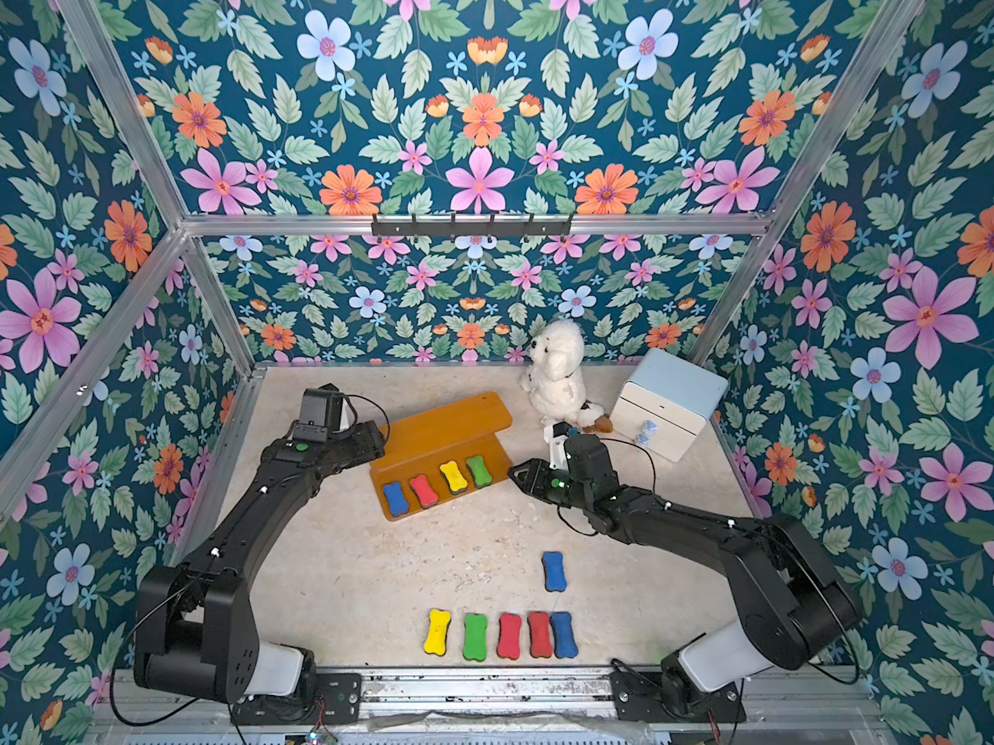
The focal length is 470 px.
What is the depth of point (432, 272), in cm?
106.7
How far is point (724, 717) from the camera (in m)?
0.71
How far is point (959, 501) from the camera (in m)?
0.63
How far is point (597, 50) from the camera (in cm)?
73.8
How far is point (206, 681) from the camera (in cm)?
42.8
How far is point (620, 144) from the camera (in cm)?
85.2
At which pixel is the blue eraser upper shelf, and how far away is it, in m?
(565, 644), 0.788 m
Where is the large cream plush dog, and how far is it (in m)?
(555, 376), 0.990 m
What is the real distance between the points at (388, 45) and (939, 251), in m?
0.85
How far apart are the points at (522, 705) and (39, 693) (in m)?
0.70
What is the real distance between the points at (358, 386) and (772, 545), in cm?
92.1
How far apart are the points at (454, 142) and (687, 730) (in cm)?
106.6
